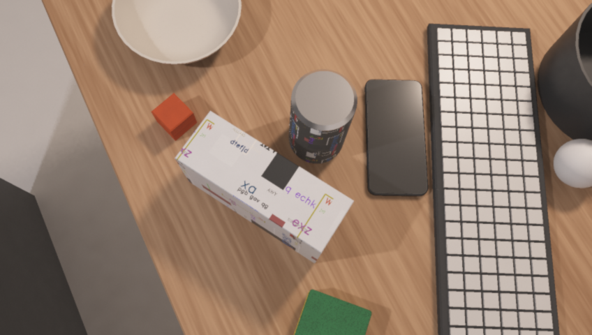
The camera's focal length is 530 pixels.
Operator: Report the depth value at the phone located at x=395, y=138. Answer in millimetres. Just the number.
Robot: 638
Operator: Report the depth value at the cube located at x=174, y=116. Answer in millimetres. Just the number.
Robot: 608
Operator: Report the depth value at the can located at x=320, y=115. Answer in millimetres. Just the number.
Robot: 520
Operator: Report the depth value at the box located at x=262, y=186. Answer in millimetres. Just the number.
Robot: 526
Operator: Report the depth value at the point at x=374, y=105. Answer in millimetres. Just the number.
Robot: 649
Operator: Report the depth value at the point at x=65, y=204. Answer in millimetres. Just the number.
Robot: 1480
